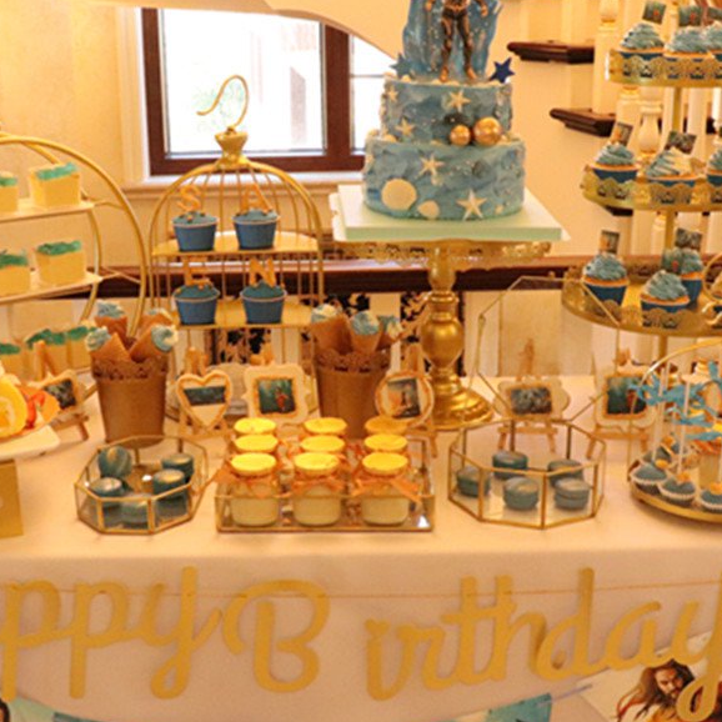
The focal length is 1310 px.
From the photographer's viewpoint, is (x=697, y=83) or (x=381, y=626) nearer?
(x=381, y=626)

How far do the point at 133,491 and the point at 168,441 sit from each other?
0.75 feet

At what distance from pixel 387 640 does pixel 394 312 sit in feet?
3.21

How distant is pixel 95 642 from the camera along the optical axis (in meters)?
1.72

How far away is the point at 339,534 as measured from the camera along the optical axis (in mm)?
1767

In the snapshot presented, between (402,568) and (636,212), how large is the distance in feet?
4.58

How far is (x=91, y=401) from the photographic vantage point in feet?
7.60

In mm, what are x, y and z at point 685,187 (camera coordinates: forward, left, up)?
(2150, -530, 283)

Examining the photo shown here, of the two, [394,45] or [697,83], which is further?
[394,45]

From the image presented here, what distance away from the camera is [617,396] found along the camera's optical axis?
210 cm

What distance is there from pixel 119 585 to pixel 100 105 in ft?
15.0

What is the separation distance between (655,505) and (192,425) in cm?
73

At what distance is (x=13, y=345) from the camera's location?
2.21 m

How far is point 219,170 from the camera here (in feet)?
7.44

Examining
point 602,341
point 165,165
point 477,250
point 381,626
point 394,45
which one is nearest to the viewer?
point 381,626

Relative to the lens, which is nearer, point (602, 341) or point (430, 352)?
point (430, 352)

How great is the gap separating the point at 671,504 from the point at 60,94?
418 cm

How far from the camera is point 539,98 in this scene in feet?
11.1

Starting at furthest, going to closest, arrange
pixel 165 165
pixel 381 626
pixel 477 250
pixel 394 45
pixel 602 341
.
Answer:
pixel 165 165, pixel 394 45, pixel 602 341, pixel 477 250, pixel 381 626

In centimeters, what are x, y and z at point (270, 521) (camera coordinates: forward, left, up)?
(178, 12, -22)

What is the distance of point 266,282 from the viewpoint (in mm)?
2200

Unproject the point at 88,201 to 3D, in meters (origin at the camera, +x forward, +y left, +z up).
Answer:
(2.19, 0.46, 0.27)

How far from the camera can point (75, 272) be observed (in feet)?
7.13
